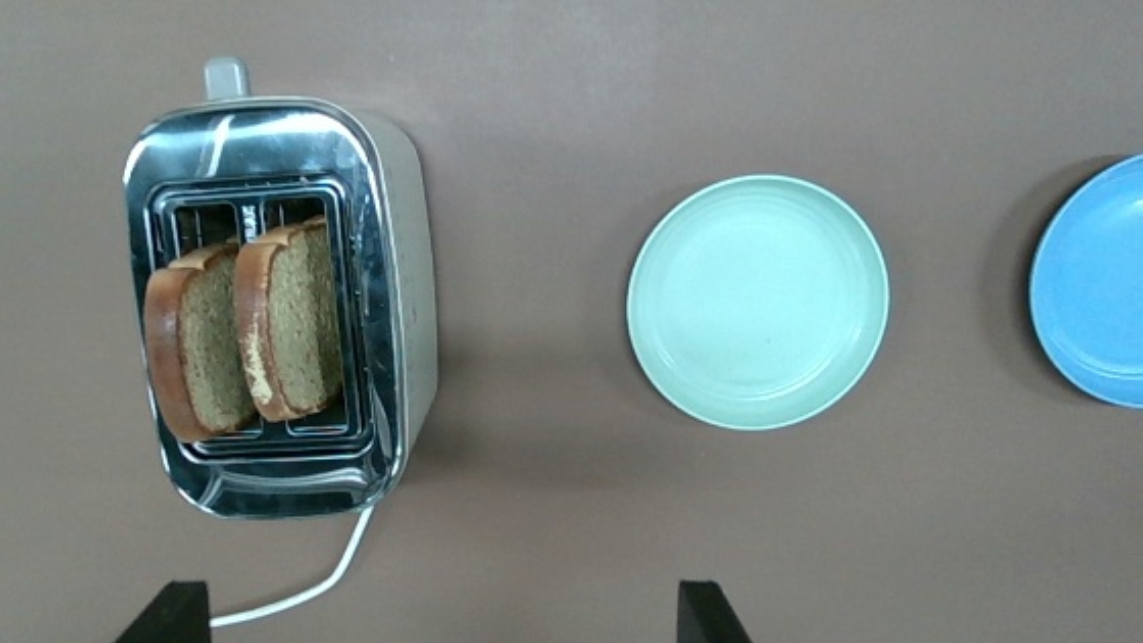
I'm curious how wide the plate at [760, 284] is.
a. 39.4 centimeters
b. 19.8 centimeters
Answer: b. 19.8 centimeters
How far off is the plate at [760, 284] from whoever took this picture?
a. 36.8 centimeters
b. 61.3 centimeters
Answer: b. 61.3 centimeters
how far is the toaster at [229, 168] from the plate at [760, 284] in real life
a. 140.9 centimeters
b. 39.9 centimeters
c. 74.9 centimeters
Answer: b. 39.9 centimeters
